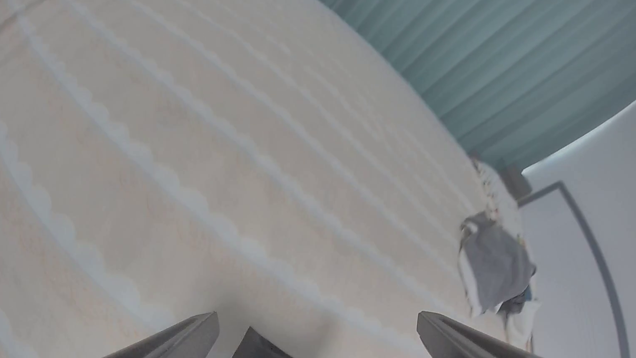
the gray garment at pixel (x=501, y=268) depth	13.8 in
